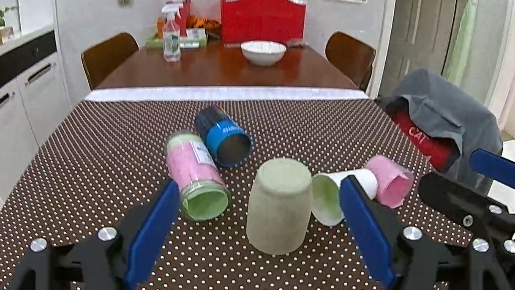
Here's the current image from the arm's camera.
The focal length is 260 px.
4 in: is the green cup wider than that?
No.

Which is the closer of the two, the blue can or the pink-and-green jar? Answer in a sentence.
Of the pink-and-green jar and the blue can, the one nearer the lens is the pink-and-green jar.

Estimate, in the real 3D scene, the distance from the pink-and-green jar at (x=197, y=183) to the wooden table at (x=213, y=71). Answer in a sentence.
The wooden table lies at a distance from the pink-and-green jar of about 23.2 in.

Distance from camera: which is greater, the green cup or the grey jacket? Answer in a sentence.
Looking at the green cup and the grey jacket, the one further back is the grey jacket.

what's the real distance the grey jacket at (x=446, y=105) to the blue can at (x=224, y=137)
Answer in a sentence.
The distance from the grey jacket to the blue can is 27.9 in.

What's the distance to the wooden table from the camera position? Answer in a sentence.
Seen from the camera, the wooden table lies at a depth of 33.4 in.

